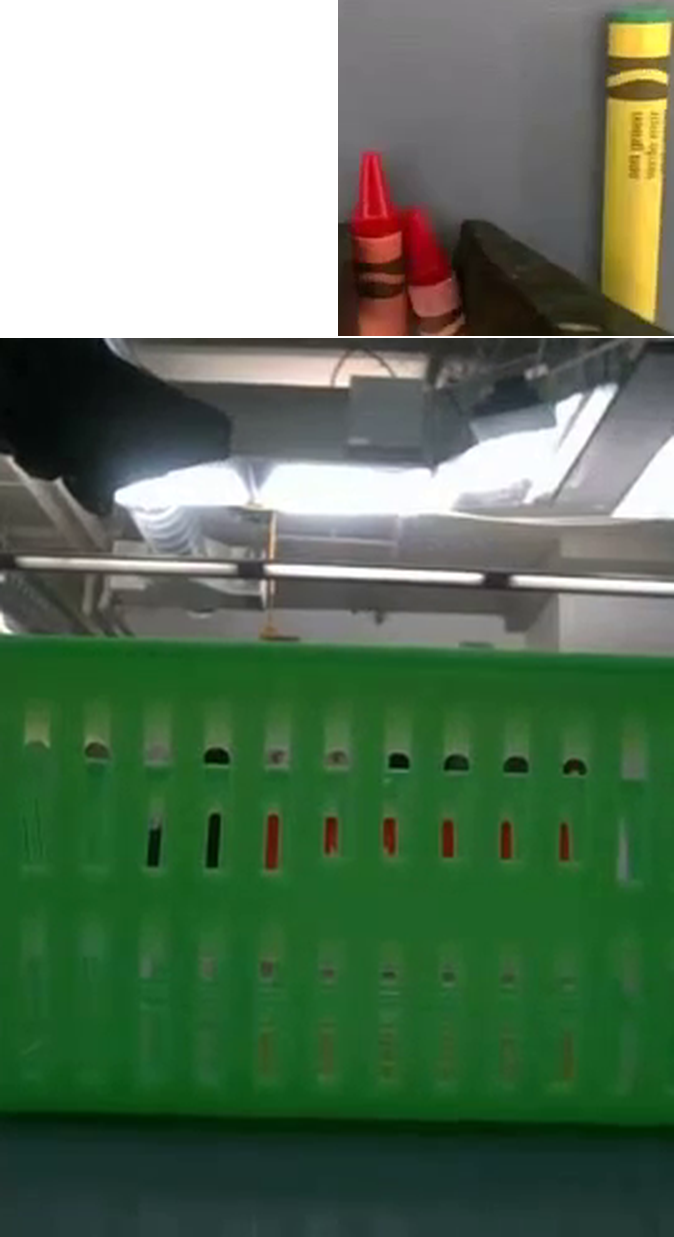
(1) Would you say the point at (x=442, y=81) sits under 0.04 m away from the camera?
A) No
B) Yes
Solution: A
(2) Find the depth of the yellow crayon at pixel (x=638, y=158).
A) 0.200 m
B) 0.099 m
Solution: B
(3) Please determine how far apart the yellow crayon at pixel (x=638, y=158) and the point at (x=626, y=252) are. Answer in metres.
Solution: 0.015 m.
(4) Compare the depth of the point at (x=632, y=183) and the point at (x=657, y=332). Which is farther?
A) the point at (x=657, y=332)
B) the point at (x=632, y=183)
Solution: B
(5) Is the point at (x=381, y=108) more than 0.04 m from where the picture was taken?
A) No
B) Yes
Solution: B
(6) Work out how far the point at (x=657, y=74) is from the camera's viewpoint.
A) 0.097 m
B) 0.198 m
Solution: A
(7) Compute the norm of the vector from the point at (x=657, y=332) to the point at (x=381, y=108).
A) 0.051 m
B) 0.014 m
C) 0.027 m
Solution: A
